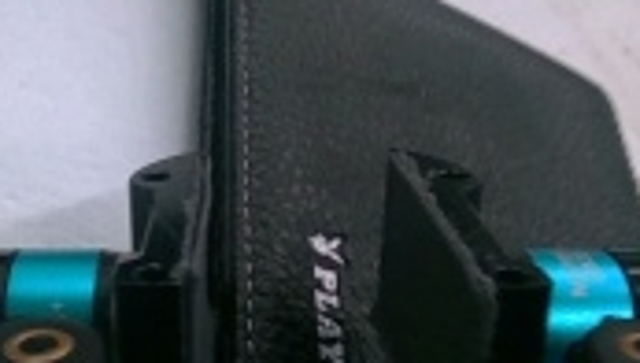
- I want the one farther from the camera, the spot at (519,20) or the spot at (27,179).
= spot at (519,20)
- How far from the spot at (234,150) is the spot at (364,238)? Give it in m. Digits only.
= 0.021
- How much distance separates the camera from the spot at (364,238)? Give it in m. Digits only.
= 0.109
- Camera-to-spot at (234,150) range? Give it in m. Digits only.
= 0.108
